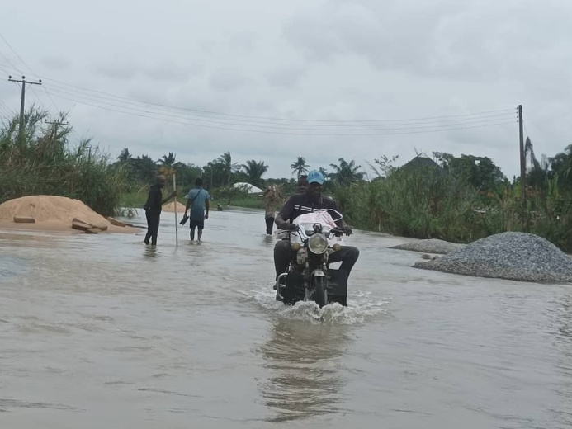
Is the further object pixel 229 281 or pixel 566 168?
pixel 566 168

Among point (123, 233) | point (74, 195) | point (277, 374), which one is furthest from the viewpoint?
point (74, 195)

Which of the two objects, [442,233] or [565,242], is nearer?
[565,242]

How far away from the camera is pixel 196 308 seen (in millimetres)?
7703

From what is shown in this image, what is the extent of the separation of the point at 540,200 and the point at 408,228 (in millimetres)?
7057

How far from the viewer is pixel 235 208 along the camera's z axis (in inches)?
2862

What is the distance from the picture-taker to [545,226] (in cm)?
2191

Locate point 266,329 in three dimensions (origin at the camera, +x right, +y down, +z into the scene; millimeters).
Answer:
(-179, 1040, 6684)

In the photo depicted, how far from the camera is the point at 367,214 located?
32687mm

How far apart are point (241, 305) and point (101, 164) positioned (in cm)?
2025

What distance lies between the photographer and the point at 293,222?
7.91 meters

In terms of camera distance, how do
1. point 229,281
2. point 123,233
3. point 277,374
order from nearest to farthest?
point 277,374, point 229,281, point 123,233

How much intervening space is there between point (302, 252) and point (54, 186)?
65.9 ft

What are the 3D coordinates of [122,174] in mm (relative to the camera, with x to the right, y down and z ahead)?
(-6298, -1542, 28516)

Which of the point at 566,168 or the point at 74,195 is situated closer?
the point at 74,195

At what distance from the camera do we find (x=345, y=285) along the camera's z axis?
7.71 meters

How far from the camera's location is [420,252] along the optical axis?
20.0m

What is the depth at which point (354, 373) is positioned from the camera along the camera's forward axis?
5055mm

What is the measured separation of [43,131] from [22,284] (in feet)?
61.5

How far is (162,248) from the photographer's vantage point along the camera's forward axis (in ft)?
49.5

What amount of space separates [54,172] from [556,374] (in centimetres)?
2270

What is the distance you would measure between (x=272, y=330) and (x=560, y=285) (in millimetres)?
7939

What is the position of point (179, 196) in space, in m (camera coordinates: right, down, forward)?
(-8.28, -1.38, 57.53)
